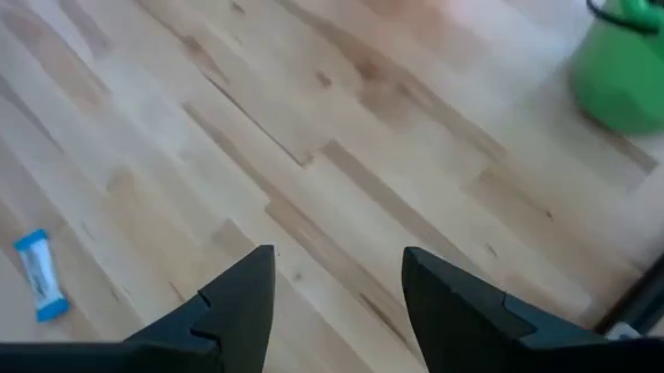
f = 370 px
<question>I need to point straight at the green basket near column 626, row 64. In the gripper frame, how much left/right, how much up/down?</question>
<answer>right 0.209 meters; up 0.057 meters</answer>
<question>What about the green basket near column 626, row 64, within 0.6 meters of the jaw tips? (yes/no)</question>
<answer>yes</answer>
